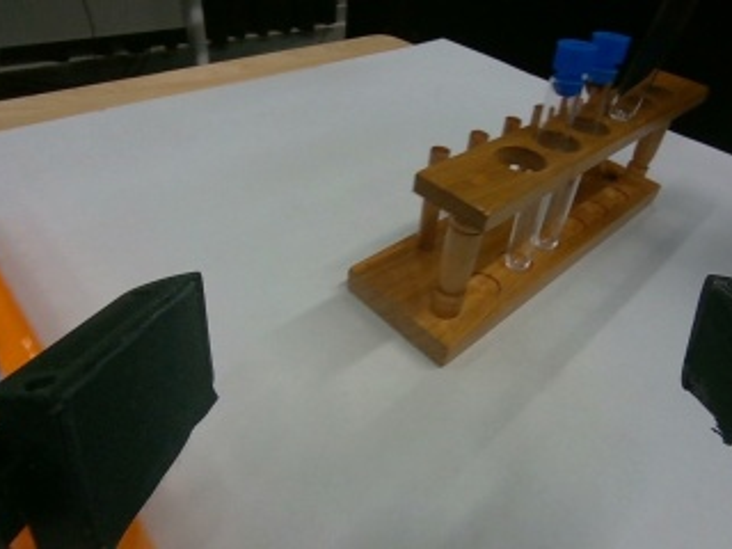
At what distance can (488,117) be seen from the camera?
441 mm

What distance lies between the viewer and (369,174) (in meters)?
0.349

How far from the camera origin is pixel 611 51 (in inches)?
8.40

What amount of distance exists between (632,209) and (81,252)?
33.2cm

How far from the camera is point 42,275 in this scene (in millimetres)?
252

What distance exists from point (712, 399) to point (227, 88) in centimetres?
44.2

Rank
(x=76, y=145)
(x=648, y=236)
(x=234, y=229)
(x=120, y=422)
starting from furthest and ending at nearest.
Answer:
(x=76, y=145), (x=648, y=236), (x=234, y=229), (x=120, y=422)

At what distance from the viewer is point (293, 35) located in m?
2.439

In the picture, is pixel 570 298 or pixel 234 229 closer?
pixel 570 298

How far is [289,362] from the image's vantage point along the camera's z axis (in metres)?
0.223

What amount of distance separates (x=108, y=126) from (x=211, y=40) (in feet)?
6.926

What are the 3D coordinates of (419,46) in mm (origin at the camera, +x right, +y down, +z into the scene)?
(63, -263, 571)

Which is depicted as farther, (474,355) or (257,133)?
(257,133)

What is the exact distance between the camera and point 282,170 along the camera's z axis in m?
0.345

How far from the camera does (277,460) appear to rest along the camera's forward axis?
0.189m

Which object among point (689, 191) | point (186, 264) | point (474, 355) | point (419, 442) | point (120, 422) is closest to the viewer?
point (120, 422)

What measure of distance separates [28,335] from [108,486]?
0.423 feet

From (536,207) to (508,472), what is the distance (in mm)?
121

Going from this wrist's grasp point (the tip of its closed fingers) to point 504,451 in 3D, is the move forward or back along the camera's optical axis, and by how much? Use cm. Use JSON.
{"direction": "forward", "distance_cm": 8.4}

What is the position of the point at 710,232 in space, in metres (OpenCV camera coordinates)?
(0.243, -0.030, 0.332)

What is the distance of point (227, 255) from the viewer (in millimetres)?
274

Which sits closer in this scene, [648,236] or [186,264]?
[186,264]

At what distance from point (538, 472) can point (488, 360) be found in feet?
0.185

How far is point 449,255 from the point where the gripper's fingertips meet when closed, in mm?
101

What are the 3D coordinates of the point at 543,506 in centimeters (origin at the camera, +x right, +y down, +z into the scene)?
(6.7, 8.7, 18.1)

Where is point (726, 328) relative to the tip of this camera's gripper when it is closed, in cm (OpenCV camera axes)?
(3.8, 0.1, -4.1)

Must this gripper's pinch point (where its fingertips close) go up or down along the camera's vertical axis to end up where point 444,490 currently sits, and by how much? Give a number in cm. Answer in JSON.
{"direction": "down", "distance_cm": 7.3}
